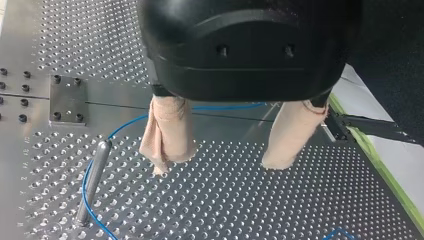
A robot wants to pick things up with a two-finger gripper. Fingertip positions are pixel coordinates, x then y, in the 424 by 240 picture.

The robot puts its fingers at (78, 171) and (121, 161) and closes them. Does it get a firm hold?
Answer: Yes

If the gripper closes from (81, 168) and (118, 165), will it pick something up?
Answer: Yes

